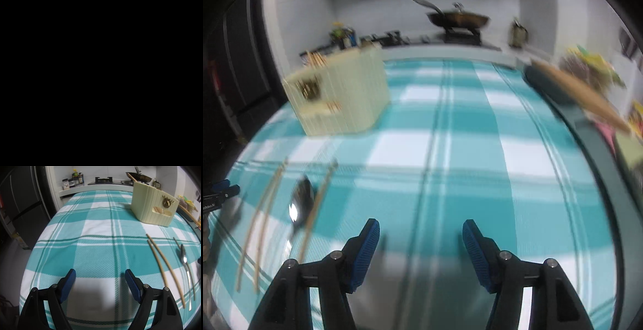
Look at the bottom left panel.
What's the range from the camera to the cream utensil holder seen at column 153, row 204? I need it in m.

0.157 meters.

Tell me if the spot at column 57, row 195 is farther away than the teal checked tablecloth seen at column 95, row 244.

Yes.

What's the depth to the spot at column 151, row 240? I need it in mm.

167 millimeters.

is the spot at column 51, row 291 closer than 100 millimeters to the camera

Yes.

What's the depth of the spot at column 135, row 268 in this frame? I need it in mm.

131 millimeters.

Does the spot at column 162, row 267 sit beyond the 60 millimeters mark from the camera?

Yes.

